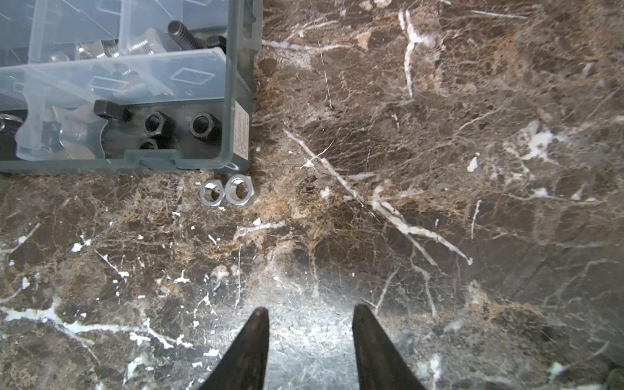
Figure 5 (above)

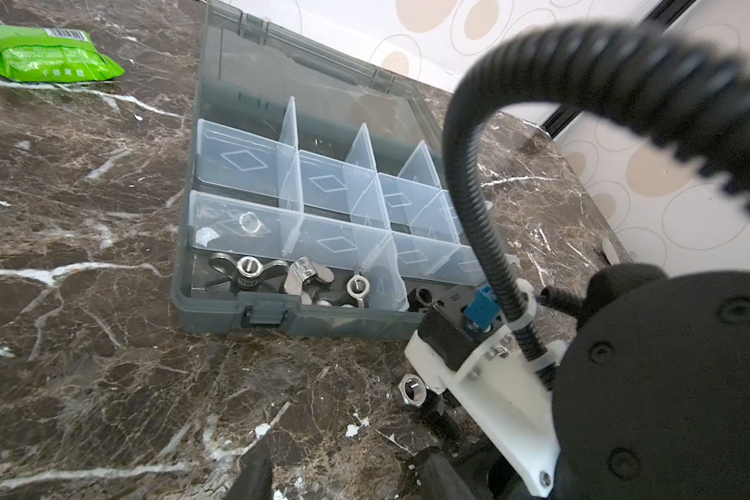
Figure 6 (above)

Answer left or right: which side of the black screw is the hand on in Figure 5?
Right
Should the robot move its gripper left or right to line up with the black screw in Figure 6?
Right
